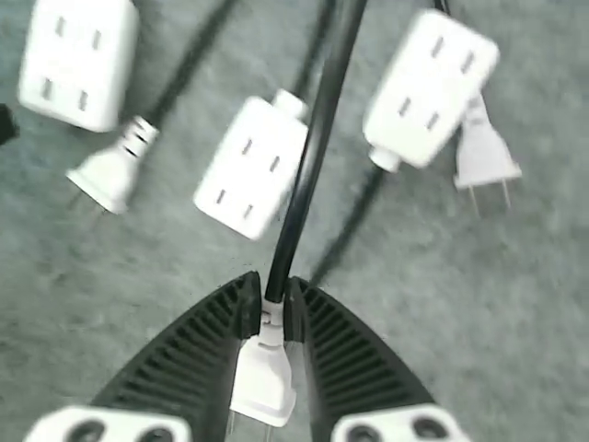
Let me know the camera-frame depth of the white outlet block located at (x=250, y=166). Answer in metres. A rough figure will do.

0.16 m

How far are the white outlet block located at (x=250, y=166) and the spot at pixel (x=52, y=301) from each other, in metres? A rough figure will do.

0.12 m

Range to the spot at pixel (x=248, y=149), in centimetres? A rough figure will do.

16 cm

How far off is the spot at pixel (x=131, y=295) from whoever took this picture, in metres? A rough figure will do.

0.20 m

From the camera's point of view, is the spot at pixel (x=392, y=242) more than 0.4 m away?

no

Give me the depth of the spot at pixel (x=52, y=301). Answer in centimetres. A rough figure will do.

20 cm

